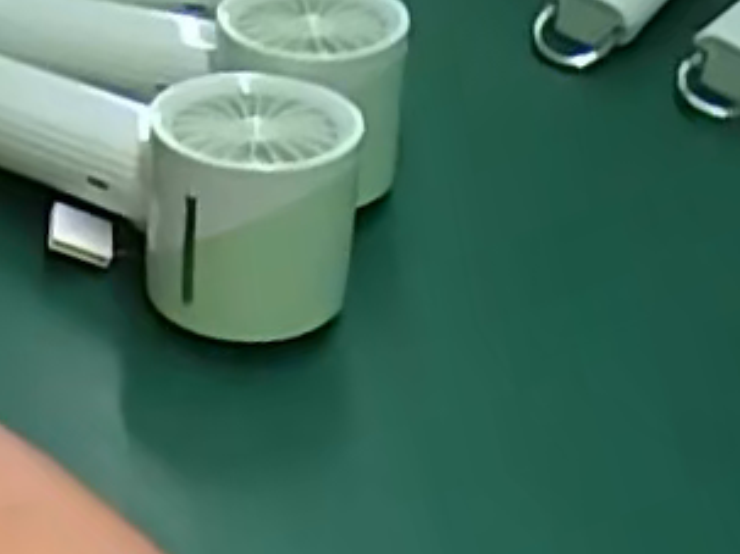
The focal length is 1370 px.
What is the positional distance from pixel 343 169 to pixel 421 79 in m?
0.186

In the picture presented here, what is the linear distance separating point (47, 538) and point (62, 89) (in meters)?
0.214

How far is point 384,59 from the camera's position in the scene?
1.429ft

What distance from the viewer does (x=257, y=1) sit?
45.9cm

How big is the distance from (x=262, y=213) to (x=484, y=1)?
0.810 feet

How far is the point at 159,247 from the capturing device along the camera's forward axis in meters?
0.399

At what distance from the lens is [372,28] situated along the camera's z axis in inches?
17.48

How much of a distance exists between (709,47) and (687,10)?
0.121 ft

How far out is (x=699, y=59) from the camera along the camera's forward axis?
563 millimetres

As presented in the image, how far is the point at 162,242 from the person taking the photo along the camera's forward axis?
0.397 meters

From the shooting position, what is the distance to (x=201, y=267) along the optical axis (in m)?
0.392

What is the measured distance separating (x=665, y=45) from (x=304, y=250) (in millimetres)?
252

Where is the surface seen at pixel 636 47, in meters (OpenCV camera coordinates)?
(0.109, -0.096, 0.580)

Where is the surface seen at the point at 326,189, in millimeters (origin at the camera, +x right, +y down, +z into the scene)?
(-13, -25, 386)

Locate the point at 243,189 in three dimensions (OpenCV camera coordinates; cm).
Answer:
(-3.5, -2.4, 37.6)

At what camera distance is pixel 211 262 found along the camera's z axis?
391 millimetres

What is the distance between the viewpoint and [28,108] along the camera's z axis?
0.443 meters
